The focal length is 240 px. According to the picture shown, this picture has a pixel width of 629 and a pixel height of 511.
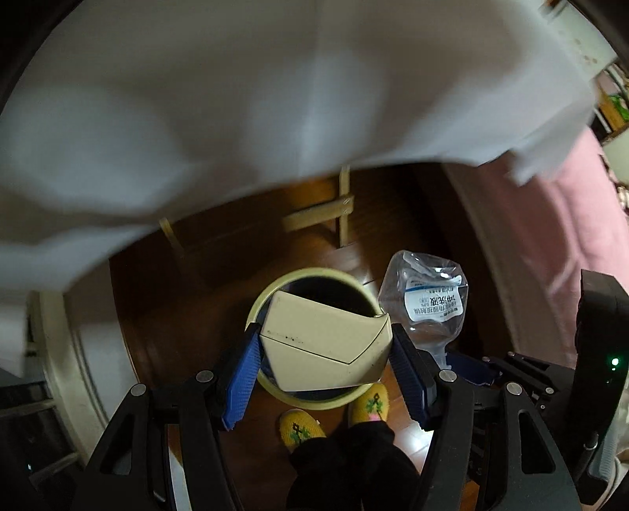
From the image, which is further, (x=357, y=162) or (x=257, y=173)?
(x=357, y=162)

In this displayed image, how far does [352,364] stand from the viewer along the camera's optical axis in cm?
10.7

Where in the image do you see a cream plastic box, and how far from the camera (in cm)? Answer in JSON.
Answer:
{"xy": [326, 346], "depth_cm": 10.8}

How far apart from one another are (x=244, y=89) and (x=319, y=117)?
0.126ft

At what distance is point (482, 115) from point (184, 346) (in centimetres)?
72.8

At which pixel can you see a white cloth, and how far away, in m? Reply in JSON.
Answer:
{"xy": [275, 98], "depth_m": 0.074}

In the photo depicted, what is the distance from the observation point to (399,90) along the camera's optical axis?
8.7 centimetres

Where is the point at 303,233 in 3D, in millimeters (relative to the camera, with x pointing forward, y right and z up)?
(685, -61, 96)

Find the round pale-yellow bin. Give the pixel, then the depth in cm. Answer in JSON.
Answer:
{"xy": [260, 303], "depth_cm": 38.6}

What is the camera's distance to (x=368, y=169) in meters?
0.78

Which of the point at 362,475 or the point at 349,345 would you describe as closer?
the point at 349,345

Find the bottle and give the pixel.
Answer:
[427,299]

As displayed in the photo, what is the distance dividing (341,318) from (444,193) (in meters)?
0.55

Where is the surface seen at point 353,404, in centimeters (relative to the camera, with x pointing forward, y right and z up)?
(58.3, 7.6, -37.0)

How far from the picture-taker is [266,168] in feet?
0.39

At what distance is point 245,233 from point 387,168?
0.56 metres

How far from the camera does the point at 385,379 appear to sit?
2.069 ft

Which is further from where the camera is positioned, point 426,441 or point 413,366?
point 426,441

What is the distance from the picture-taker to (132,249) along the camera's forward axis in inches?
22.51

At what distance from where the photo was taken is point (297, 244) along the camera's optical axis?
67.5 cm

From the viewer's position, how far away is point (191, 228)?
2.088 ft
